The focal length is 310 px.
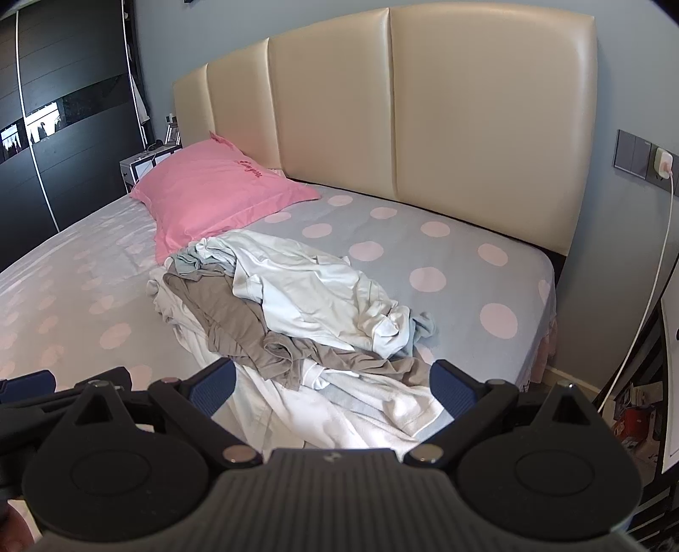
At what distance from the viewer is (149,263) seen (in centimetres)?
66.3

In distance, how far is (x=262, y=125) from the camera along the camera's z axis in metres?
0.963

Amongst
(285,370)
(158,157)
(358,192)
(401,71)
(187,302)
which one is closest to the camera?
(285,370)

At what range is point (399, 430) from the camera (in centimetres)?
30.8

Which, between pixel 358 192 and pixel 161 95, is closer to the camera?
pixel 358 192

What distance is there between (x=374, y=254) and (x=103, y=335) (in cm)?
53.3

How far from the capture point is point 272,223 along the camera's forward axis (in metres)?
0.757

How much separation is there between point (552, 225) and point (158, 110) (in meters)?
2.131

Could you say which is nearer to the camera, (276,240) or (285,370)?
(285,370)

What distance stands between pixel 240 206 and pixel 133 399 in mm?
747

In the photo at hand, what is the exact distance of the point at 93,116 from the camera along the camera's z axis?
4.769 ft

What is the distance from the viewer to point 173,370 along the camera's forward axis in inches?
15.69

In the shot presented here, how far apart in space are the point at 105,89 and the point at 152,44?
516 millimetres

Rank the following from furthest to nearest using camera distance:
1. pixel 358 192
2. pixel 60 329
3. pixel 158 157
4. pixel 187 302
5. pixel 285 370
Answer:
pixel 158 157
pixel 358 192
pixel 60 329
pixel 187 302
pixel 285 370

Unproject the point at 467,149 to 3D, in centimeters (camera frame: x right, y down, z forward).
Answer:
(28.1, -29.7, 58.2)

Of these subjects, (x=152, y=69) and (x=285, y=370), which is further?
(x=152, y=69)

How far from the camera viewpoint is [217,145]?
1015mm

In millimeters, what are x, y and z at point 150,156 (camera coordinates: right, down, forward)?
(-966, -717, 1388)

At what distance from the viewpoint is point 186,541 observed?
0.033 m

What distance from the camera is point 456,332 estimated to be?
421mm

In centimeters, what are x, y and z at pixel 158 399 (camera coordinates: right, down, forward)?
(-4.6, 2.9, 7.3)

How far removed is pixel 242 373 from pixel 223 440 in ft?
0.969
